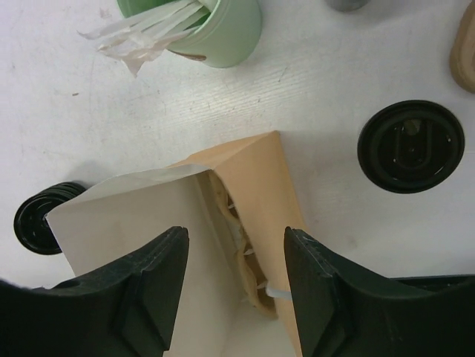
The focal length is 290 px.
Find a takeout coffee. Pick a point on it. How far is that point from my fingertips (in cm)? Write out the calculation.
Where the fingertips would meet: at (230, 214), depth ≈ 14.9 cm
Takeout coffee: at (410, 146), depth ≈ 26.5 cm
Ahead = object depth − fingertip depth = 26.5 − 14.9 = 11.6 cm
Right of the fingertips ≈ 16.3 cm
Down from the fingertips ≈ -4.7 cm
Distance = √(ahead² + right² + down²) = √(11.6² + 16.3² + (-4.7)²) = 20.6 cm
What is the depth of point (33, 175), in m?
0.519
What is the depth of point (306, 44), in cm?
36.1
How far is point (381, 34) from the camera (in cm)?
33.8
